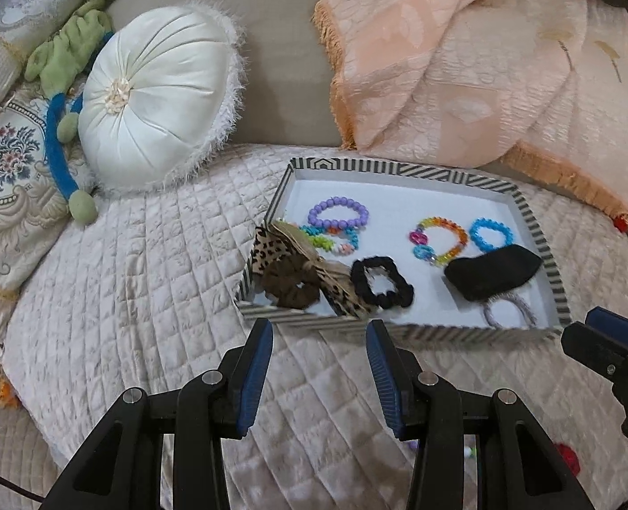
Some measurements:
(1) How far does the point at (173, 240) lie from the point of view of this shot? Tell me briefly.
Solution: Close to 0.332 m.
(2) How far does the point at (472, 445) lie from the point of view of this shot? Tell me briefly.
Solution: Close to 0.153 m.
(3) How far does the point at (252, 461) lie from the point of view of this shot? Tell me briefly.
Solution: Close to 0.164 m.
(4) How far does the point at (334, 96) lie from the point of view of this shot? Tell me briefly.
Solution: Close to 0.355 m.
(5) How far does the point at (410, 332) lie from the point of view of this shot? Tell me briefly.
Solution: Close to 0.210 m.
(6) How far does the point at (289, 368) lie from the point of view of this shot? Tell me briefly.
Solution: Close to 0.218 m.
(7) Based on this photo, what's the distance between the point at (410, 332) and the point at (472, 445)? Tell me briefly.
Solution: About 0.115 m apart.
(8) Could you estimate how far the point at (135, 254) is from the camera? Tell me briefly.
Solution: Depth: 0.318 m.
